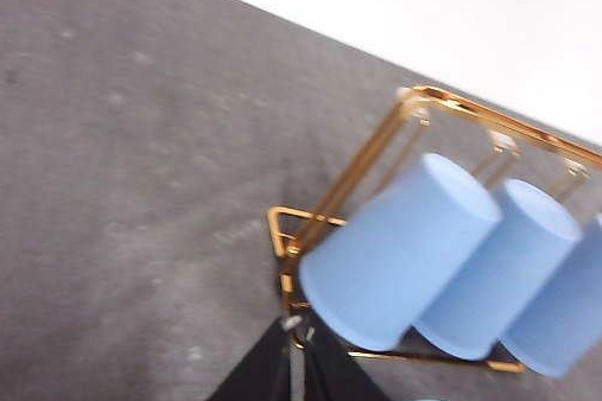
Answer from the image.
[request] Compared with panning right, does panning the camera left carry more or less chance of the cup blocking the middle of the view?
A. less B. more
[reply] A. less
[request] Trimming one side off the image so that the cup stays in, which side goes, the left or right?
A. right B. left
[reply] B. left
